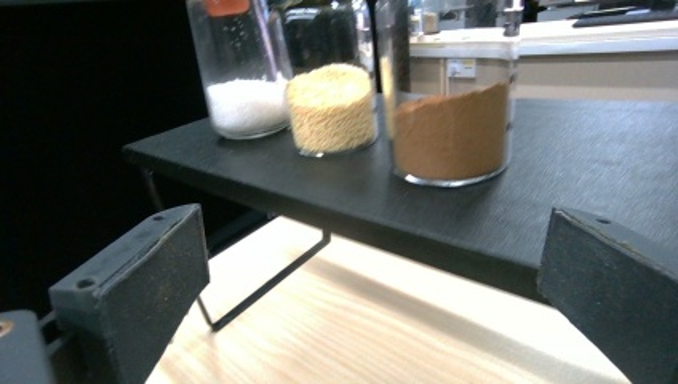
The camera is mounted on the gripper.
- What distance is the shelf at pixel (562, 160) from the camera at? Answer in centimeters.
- 16.6 centimeters
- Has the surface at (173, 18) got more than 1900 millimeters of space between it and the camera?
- no
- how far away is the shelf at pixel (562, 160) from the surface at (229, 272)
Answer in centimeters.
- 42.4 centimeters
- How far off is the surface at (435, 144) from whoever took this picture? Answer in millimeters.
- 153 millimeters
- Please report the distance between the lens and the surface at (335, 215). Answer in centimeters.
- 15.7 centimeters
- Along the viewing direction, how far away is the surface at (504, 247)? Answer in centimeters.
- 11.7 centimeters
